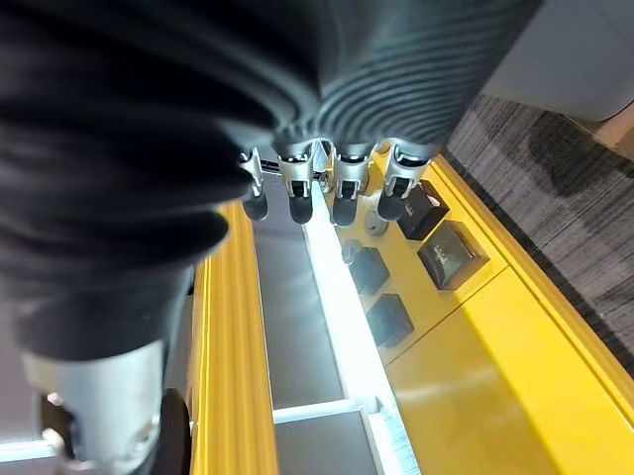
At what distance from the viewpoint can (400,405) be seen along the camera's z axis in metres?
0.768

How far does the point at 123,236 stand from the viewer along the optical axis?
0.063 m

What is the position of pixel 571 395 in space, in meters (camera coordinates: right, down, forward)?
(0.397, 0.210, 0.458)

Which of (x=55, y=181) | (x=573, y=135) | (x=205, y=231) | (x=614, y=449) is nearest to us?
(x=55, y=181)

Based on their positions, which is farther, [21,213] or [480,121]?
[480,121]

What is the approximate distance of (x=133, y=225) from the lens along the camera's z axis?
0.063m

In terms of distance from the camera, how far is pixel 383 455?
0.993 metres

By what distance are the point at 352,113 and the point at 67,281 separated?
0.077 meters

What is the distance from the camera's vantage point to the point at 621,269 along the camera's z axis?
1.754 ft

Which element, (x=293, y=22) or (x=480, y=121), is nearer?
(x=293, y=22)

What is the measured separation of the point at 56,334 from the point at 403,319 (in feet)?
2.489

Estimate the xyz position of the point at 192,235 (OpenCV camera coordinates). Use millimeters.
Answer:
(-26, -4, 74)

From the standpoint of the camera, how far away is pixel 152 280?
0.070 m

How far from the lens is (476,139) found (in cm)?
80.7

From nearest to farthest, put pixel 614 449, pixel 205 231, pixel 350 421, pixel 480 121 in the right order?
pixel 205 231
pixel 614 449
pixel 480 121
pixel 350 421

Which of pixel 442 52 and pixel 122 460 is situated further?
pixel 122 460

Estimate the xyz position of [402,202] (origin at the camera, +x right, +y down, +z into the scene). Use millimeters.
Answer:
(59, -30, 183)

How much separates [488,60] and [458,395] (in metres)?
0.699

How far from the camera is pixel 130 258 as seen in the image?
6.4 centimetres

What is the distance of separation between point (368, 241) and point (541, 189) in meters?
0.414

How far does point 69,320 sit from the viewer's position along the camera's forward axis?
65 mm

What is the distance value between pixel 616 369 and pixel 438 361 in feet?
0.937

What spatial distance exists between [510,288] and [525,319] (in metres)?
0.056
